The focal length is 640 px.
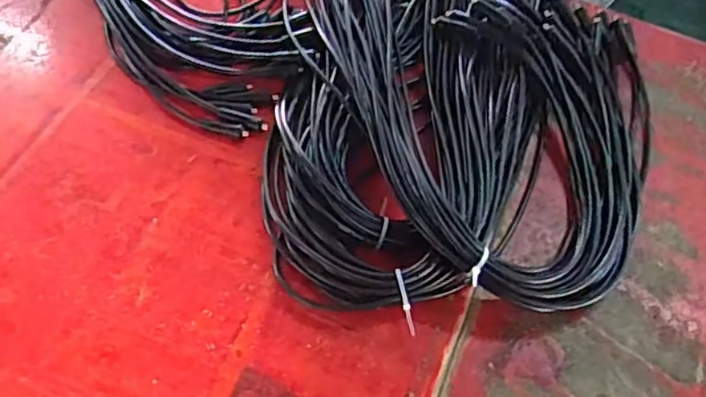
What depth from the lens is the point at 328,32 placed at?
1.059 metres

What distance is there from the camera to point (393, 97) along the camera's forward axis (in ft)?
3.206

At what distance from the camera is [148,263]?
87.8cm

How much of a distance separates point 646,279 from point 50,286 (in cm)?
83.5

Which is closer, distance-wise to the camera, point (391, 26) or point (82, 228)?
point (82, 228)

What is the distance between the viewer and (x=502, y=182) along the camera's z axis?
3.121 ft

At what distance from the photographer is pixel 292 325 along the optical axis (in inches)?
33.42

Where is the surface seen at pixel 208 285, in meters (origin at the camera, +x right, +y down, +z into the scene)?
(-0.199, 0.120, 0.868)

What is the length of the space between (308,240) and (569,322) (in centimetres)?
37.3

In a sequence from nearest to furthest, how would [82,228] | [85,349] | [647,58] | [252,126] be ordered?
[85,349] < [82,228] < [252,126] < [647,58]

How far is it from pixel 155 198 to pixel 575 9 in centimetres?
77.6

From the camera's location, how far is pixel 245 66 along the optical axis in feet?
3.450

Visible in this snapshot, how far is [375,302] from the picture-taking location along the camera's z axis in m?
0.861

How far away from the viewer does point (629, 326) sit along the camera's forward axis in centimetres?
88.8

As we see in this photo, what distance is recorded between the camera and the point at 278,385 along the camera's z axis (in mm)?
802

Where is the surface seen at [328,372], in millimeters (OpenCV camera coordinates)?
(-33, 226, 822)

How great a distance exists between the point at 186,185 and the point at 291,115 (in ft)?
0.648

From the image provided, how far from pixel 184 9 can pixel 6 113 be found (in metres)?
0.341

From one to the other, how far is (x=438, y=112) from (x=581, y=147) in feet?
0.730

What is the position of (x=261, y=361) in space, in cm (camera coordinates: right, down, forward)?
(-12.0, 21.2, 81.8)

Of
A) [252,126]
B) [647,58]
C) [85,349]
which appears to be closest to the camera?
[85,349]

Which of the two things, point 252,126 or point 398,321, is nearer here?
point 398,321

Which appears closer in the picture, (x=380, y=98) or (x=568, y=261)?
(x=568, y=261)
